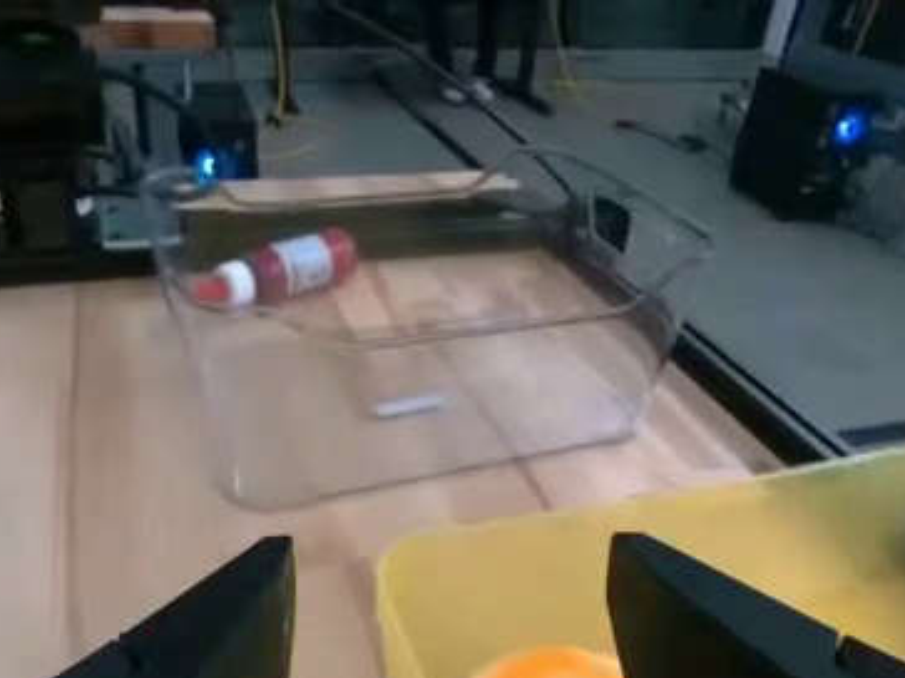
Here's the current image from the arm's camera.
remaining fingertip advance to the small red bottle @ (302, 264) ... 43.5 cm
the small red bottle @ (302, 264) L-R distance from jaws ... left by 7.2 cm
